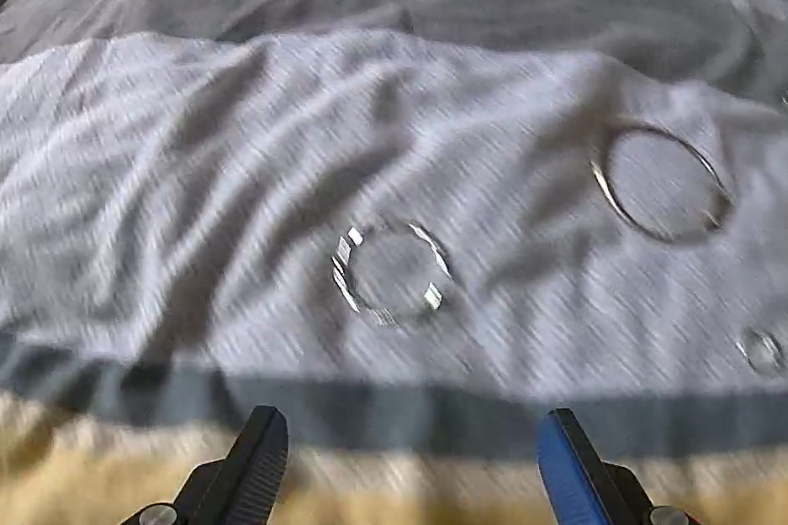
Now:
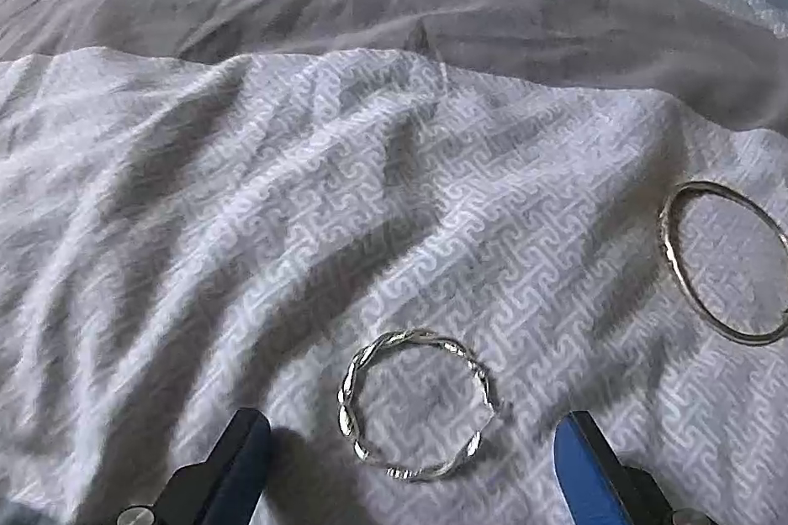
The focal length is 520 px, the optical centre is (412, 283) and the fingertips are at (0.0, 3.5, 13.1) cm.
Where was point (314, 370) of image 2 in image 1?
[319, 246]
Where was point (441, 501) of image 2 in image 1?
[409, 337]
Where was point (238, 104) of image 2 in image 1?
[263, 72]
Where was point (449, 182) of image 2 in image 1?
[421, 122]
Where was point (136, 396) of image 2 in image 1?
[191, 267]
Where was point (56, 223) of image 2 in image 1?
[126, 157]
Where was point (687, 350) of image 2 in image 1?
[607, 242]
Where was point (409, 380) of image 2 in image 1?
[388, 255]
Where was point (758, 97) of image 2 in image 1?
[703, 59]
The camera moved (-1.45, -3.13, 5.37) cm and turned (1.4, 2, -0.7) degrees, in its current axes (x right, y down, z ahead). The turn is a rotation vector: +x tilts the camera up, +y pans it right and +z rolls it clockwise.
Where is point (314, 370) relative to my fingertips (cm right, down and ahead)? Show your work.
Match in image 1: (319, 246)
Lens distortion: small
Without the rotation = (319, 246) rotated by (-1.4, -2, 0.7) degrees = (301, 257)
Shift in y = 257 - 370 = -113 px
Pixels from centre = 257 - 283 = -26 px
Depth = (focal length * move down - pixels from centre * move ahead) / shift = (520 * (-3.13) - (-26) * 5.37) / (-113) = (-1627.6 - (-139.62)) / (-113) = -1487.98 / (-113) = 13.2 cm
Right of the camera = (x - centre x) * depth / focal length = (314 - 412) * 13.2 / 520 = -2.5 cm
Down from the camera = (y - centre y) * depth / focal length = (370 - 283) * 13.2 / 520 = 2.2 cm
From the fingertips = (right, down, depth) - fingertips = (-2.5, 2.2, 13.2) - (0.0, 3.5, 13.1) = (-2.5, -1.3, 0.1) cm
Between the fingers? maybe
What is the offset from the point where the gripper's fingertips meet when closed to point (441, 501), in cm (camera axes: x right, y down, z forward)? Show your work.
Match in image 1: (409, 337)
Lens distortion: too large to triangulate
Estimated depth ≈ 11.8 cm
Right of the camera ≈ 0.7 cm
Down from the camera ≈ 5.3 cm
From the fingertips = (right, down, depth) - fingertips = (0.7, 5.3, 11.8) - (0.0, 3.5, 13.1) = (0.7, 1.8, -1.3) cm
Between the fingers? maybe
